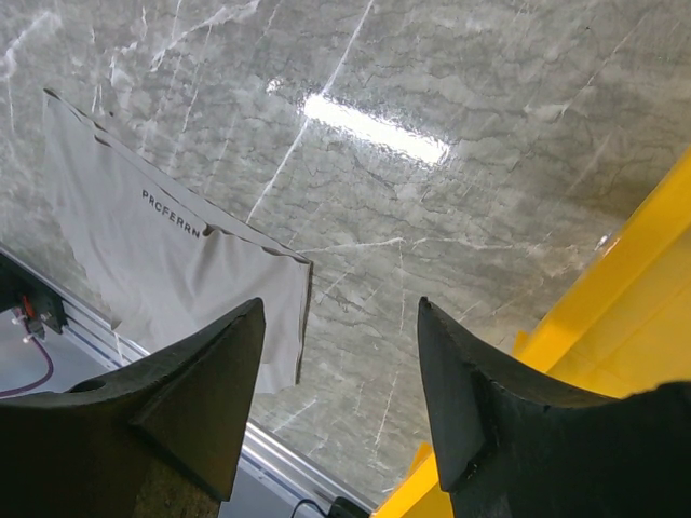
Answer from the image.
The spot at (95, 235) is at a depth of 413 millimetres.
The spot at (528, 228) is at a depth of 206 millimetres.
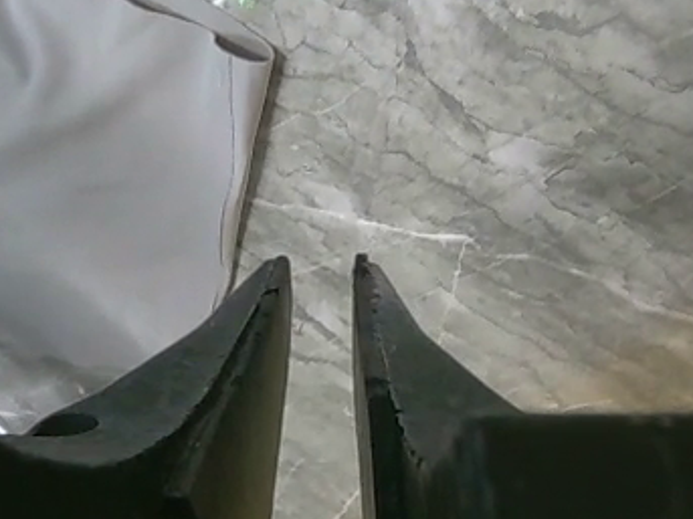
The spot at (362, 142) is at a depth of 199 millimetres.
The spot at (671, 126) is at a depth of 160 millimetres.
